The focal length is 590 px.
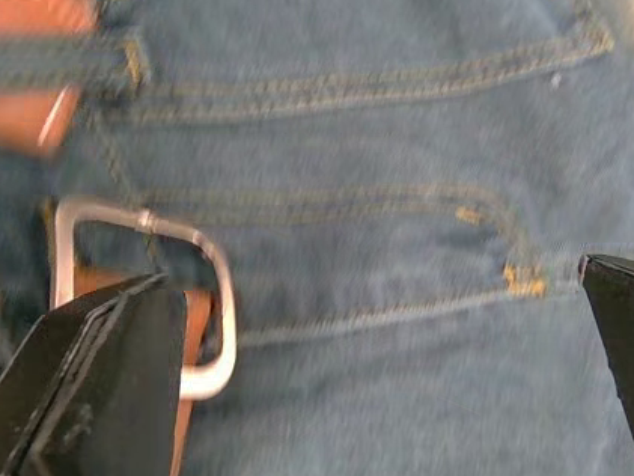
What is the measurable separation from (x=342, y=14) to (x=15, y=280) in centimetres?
12.8

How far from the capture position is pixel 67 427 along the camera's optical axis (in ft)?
0.20

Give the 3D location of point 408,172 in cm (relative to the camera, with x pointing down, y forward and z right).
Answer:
(-2.1, 18.9, 2.9)

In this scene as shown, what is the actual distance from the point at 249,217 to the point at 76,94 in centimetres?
5.1

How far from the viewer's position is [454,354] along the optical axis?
18.0 centimetres

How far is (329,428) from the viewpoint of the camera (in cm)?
15.6

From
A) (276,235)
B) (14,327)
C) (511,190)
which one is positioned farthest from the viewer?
(511,190)

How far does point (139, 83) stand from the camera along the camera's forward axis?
15.3 cm

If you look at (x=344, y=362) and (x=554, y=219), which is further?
(x=554, y=219)

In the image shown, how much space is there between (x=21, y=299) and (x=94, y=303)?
0.06 meters

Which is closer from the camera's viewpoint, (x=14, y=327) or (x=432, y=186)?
(x=14, y=327)

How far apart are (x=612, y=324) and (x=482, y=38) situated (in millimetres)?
157

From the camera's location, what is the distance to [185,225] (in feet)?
0.49

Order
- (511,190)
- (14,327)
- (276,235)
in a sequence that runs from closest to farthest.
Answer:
(14,327), (276,235), (511,190)

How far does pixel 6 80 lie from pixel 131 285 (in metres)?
0.07

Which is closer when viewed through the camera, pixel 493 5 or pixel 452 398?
pixel 452 398

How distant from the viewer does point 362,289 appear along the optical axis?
16.7 centimetres

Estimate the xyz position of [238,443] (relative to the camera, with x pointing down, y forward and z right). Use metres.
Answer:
(0.052, 0.146, -0.020)

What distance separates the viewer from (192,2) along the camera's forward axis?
0.17 m

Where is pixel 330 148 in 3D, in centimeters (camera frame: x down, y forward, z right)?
(-2.7, 17.8, 0.4)

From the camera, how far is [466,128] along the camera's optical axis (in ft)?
0.68

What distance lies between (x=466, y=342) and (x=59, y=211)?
0.401ft

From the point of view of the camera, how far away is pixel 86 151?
142 millimetres
